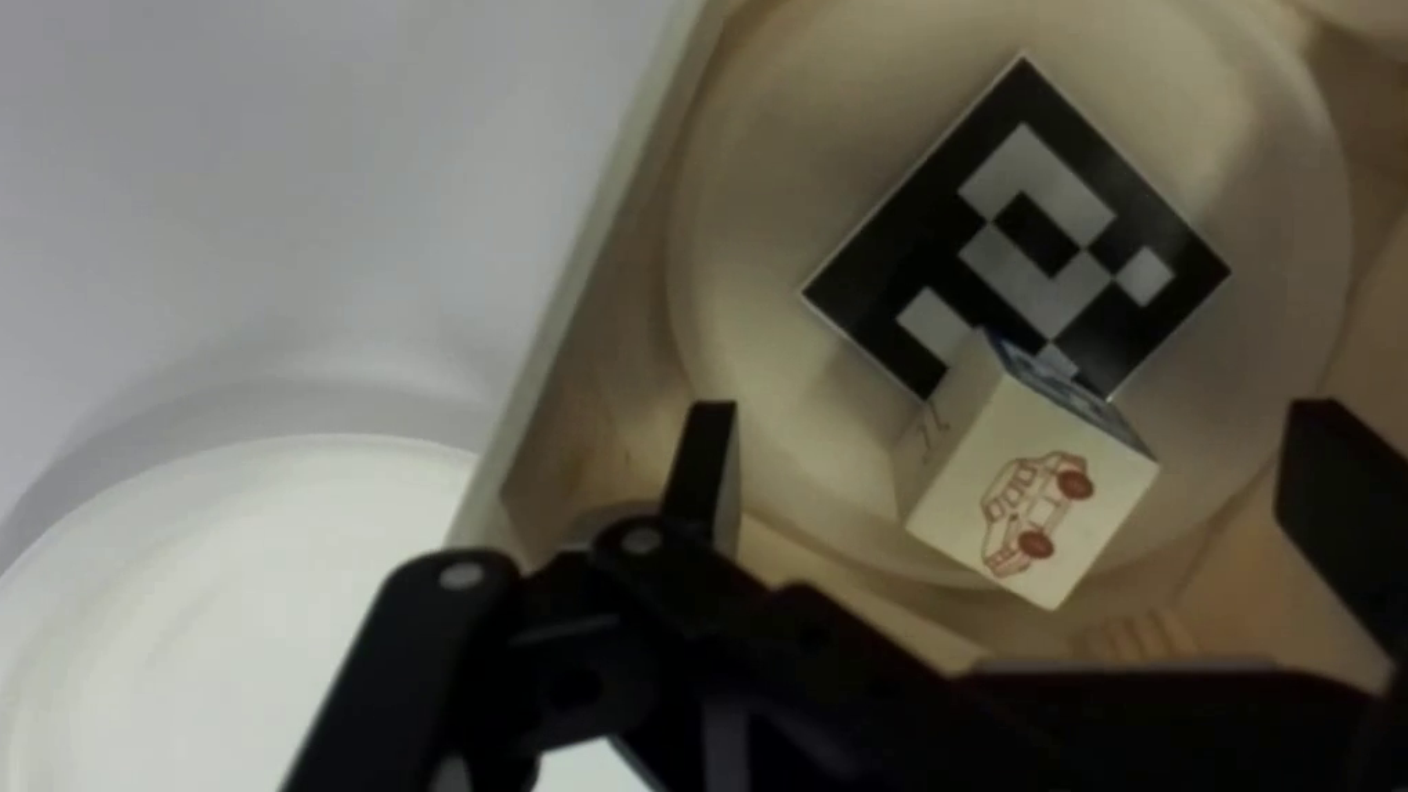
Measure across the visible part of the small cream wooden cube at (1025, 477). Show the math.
True size ≈ 3.6 cm
Opposite edges: (921, 415), (1115, 532)
Apparent size = sqrt((1115 - 921)^2 + (532 - 415)^2) = 227 px
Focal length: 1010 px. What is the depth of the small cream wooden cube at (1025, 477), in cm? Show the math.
Depth = focal length * true size / apparent size = 1010 * 3.6 / 227 = 16.0 cm
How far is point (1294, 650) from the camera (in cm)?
17.6
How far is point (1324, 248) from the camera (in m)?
0.179
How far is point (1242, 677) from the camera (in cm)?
9.5
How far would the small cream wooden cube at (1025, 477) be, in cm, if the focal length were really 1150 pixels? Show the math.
Depth = focal length * true size / apparent size = 1150 * 3.6 / 227 = 18.2 cm
